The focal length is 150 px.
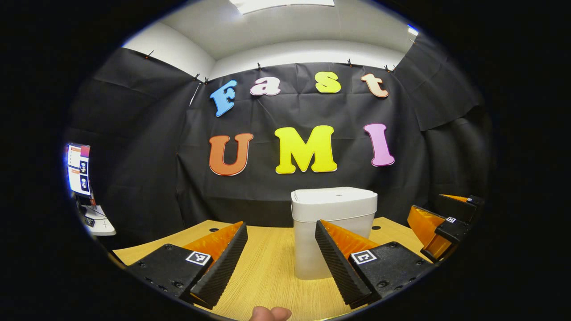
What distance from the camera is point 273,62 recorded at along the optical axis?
97.5 cm

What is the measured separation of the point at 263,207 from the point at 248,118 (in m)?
0.631

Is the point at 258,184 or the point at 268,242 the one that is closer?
the point at 268,242

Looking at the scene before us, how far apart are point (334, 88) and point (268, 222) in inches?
41.81

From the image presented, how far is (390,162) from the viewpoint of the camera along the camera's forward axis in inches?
26.08

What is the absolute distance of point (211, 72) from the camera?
1.129m

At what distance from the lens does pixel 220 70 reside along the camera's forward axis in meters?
1.108

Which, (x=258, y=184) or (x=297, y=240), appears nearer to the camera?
(x=297, y=240)

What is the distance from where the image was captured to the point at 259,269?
1.057 ft

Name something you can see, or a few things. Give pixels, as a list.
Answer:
- lid [333, 196]
- bin [332, 223]
- worktop [267, 272]

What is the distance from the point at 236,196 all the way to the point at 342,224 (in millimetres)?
650

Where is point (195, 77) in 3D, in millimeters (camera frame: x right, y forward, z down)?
(-804, 885, -900)

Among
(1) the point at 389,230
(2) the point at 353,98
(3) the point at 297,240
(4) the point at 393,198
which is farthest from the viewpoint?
(2) the point at 353,98

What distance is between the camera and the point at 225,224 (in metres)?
0.670

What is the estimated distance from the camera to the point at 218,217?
0.754 meters

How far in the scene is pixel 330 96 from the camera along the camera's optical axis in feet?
2.658

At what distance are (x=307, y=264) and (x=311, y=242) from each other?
83mm

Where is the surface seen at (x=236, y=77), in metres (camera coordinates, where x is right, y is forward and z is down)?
(-0.405, 0.968, -0.844)
